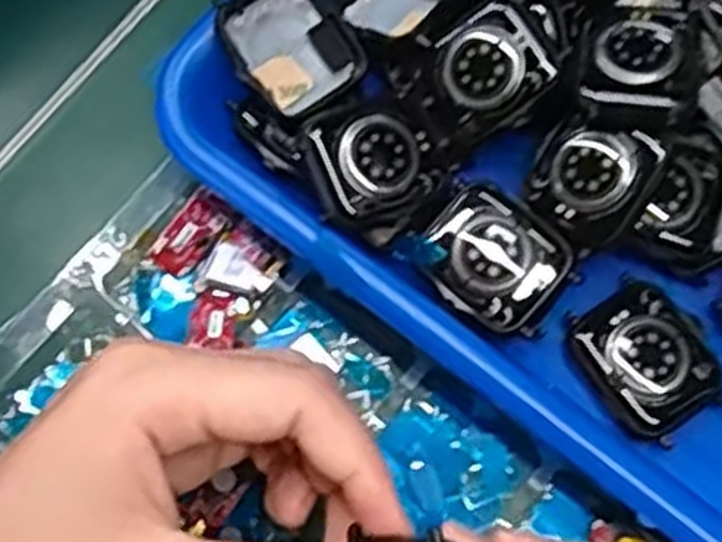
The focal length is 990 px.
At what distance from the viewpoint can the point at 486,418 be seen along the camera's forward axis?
30.3cm

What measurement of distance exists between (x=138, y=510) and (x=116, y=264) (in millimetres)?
118

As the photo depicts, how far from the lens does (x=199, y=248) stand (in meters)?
0.319

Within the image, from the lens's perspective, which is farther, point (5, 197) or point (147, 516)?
point (5, 197)

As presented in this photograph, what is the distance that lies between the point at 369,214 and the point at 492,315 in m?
0.046

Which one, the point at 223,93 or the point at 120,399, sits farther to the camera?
the point at 223,93

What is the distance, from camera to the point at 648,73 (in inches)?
11.23

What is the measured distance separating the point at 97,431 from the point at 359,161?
0.374 feet

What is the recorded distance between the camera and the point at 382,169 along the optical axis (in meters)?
0.289

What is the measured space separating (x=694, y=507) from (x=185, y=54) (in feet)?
0.674

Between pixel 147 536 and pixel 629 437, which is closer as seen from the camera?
pixel 147 536

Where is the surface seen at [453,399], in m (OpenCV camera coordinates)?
(0.029, 0.040, 0.306)

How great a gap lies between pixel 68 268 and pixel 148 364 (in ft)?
0.335

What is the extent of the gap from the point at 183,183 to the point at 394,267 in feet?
0.248

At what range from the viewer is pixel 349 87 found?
31.0 centimetres

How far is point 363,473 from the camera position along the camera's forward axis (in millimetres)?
221

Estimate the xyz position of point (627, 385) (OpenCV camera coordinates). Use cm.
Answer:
(7.8, 3.4, 29.0)

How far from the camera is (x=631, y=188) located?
0.286 m

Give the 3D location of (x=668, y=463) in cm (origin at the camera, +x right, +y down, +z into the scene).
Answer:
(9.3, 5.8, 29.7)

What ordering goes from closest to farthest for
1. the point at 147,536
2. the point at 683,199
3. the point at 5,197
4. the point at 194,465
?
the point at 147,536 → the point at 194,465 → the point at 683,199 → the point at 5,197

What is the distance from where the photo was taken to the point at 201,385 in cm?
21.7

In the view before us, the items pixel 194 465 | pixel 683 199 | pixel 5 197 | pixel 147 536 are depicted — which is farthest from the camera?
pixel 5 197

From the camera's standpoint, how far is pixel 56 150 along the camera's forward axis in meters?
0.336
